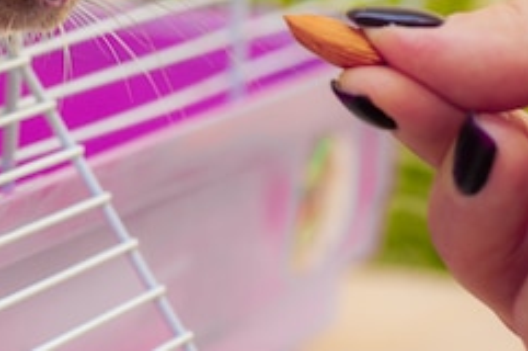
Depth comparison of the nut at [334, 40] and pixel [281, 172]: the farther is pixel [281, 172].
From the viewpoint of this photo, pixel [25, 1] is 418 millimeters away.
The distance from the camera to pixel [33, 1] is 417 millimeters.
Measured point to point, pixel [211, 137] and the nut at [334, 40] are 120 millimeters apart.
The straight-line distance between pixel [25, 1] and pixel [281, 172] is 158 millimeters.
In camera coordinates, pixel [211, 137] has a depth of 510 millimeters.
